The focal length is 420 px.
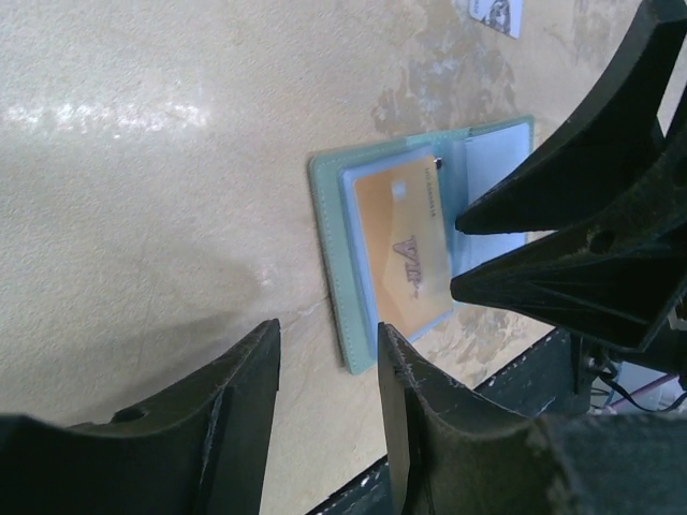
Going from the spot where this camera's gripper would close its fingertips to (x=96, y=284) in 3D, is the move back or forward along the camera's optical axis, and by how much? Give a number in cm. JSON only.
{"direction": "back", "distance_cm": 1.9}

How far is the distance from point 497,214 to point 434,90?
7.2cm

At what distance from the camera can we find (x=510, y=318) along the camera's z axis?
311 mm

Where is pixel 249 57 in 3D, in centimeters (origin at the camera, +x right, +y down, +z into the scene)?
(-3.6, -7.3, 14.9)

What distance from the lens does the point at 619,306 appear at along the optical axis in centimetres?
15.9

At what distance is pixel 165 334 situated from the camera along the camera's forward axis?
14.6 centimetres

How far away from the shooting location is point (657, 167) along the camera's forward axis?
0.12 m

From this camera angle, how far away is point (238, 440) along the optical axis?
0.09m

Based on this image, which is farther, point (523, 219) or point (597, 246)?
point (523, 219)

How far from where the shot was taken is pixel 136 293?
137 millimetres

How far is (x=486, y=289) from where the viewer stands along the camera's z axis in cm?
18.5

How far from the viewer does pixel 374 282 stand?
7.61 inches

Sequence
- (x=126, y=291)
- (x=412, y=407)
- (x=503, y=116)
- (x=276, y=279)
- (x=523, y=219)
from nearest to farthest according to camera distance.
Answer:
(x=412, y=407) → (x=126, y=291) → (x=276, y=279) → (x=523, y=219) → (x=503, y=116)

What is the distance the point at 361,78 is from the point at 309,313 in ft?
0.35

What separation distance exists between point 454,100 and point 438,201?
6.0 cm

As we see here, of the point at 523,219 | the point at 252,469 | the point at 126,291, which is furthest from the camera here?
the point at 523,219

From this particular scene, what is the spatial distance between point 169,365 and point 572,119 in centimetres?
18.6

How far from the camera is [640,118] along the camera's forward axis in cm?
15.6

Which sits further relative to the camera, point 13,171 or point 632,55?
point 632,55

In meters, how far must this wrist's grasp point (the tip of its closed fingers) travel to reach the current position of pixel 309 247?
0.04

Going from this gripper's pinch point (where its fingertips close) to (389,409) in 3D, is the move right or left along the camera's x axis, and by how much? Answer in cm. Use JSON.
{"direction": "right", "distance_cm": 1.8}

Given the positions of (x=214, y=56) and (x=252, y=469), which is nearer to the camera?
(x=252, y=469)

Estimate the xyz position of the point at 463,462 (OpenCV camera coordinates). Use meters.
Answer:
(0.013, 0.023, 0.047)

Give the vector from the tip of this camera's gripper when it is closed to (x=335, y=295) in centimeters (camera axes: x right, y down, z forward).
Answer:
(0.1, -0.9, 3.9)

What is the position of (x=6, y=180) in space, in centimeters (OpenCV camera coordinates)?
(-9.2, -2.2, 11.1)

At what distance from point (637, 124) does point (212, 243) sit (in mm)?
166

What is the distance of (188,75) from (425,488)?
0.14m
